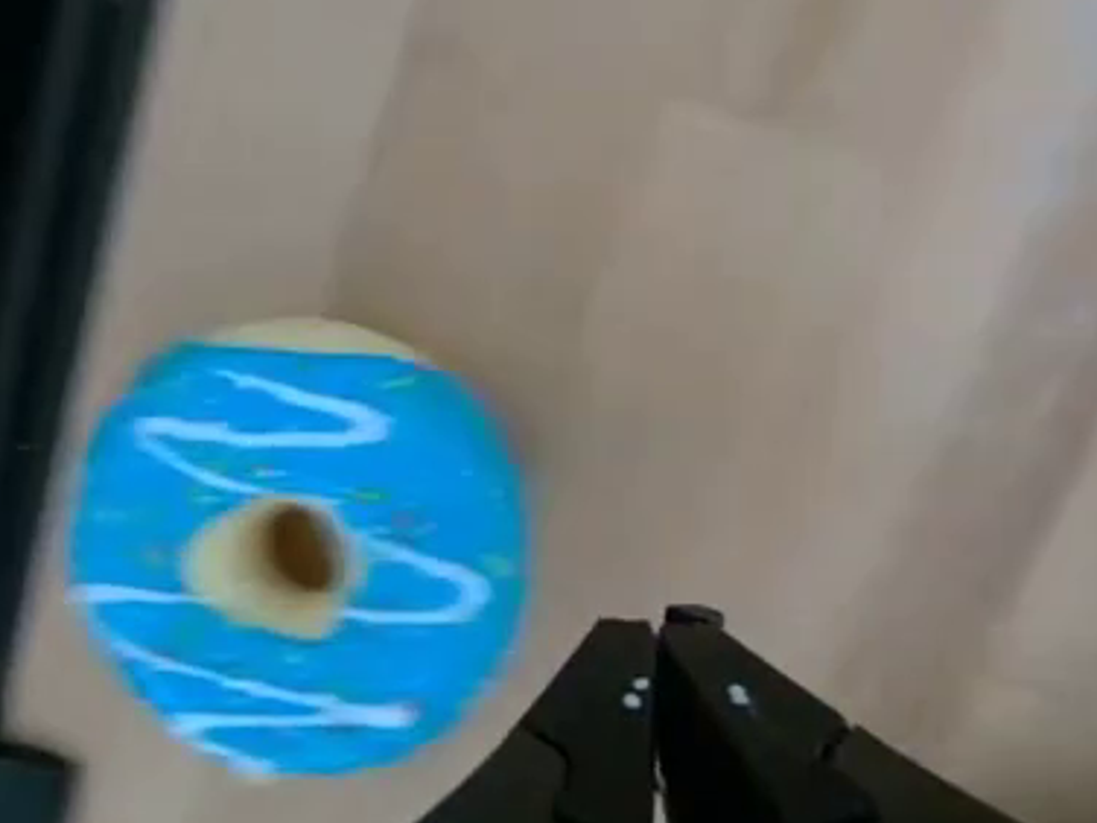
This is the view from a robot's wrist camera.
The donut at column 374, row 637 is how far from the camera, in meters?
0.161 meters
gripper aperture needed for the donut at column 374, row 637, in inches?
3.1 inches
